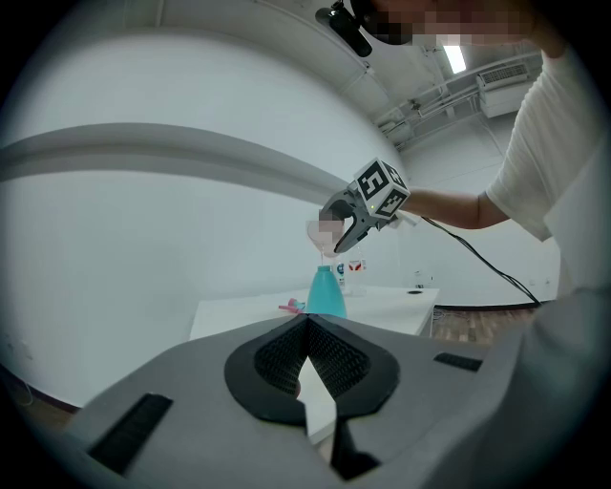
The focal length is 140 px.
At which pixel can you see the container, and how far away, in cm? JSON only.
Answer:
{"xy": [326, 290], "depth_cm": 25.0}

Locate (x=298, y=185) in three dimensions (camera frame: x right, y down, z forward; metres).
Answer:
(-0.059, -0.392, 0.911)

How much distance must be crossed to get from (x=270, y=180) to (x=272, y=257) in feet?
1.468

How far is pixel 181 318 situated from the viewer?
45.5 centimetres

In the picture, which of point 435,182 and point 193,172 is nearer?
point 193,172

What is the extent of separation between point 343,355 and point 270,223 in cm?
74.9

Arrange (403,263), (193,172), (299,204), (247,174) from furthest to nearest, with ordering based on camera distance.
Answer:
(403,263) → (299,204) → (247,174) → (193,172)

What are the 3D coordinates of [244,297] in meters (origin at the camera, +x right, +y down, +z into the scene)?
(-0.272, 0.229, 0.581)

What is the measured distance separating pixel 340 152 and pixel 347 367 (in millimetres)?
1276

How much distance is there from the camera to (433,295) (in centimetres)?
40.9

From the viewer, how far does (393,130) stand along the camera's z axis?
6.345 ft

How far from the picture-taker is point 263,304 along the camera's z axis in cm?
49.6

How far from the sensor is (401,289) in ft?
1.913

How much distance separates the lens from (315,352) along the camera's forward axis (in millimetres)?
93

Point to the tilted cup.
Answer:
(325, 232)

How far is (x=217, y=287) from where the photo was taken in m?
0.569

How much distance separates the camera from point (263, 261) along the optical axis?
71.2 cm

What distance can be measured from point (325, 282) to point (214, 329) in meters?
0.271

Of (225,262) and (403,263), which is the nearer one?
(225,262)
